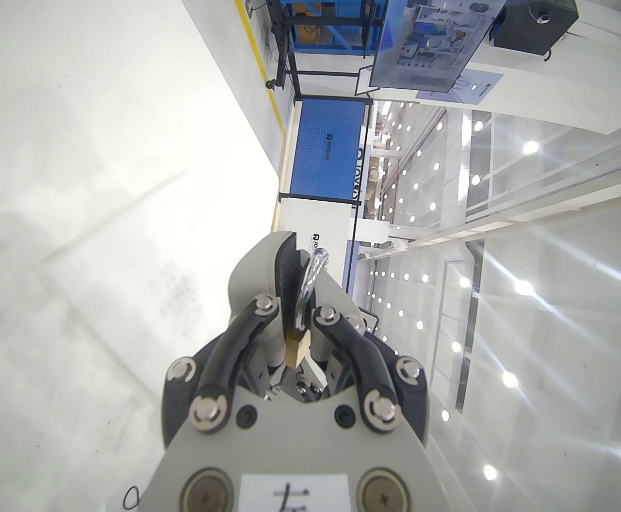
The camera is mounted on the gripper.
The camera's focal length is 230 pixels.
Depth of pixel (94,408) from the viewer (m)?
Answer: 0.22 m
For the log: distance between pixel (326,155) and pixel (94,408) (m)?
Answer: 3.30 m
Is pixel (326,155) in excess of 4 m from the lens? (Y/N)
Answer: N
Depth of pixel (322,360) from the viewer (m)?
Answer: 0.09 m
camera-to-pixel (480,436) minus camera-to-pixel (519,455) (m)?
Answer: 0.62 m
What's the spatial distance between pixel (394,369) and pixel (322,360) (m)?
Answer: 0.03 m
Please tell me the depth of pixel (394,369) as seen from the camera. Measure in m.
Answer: 0.07 m
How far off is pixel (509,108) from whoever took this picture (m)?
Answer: 2.61 m
